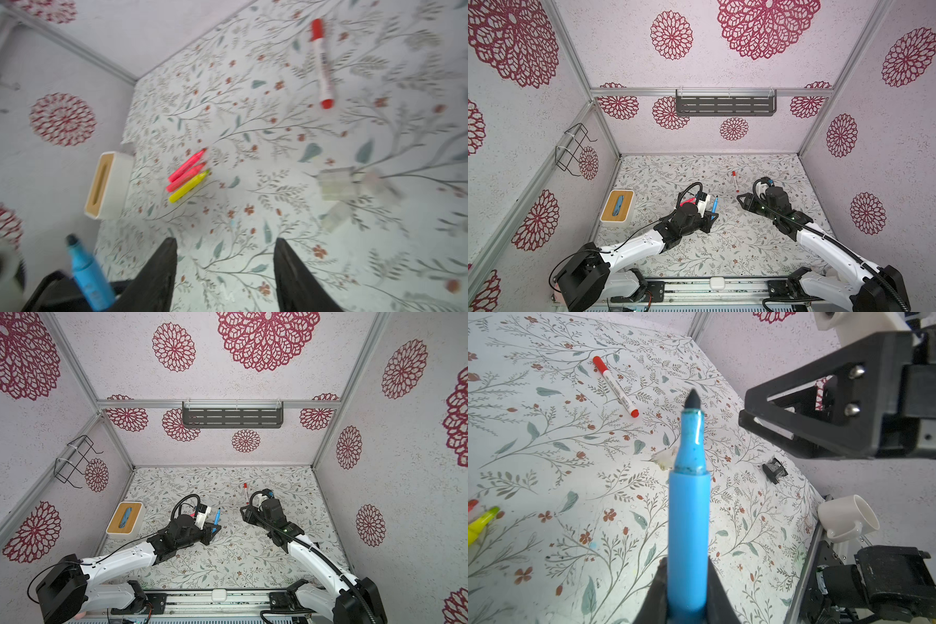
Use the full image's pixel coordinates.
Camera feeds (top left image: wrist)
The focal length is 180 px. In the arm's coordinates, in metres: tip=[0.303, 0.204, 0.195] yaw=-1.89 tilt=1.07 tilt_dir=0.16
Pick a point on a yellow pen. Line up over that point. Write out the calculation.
Yellow pen: pixel (189, 186)
Where the gripper would land: (319, 239)
Gap right in the image ≈ -0.225 m
Gap up in the image ≈ 0.088 m
Image right, in the arm's axes = (cos(yaw), sin(yaw)) = (cos(-1.89), sin(-1.89)) = (-0.314, -0.949)
Image up, in the arm's axes = (-sin(yaw), cos(yaw)) = (0.949, -0.314)
Move = gap right · image right + gap up · image up = -0.225 · (-0.314, -0.949) + 0.088 · (0.949, -0.314) = (0.154, 0.186) m
Goal = tip + move = (0.303, 0.204) + (0.154, 0.186) = (0.457, 0.390) m
Distance to move = √(0.154² + 0.186²) = 0.241 m
Lined up to begin with (within 0.02 m)? 0.241 ≥ 0.02, so no
